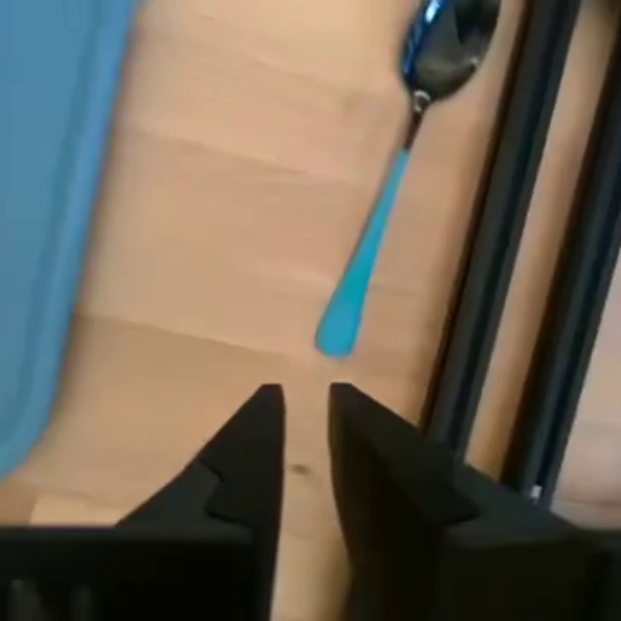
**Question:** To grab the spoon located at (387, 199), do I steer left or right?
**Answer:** right

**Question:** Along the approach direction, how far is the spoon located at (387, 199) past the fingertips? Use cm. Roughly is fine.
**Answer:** 20 centimetres

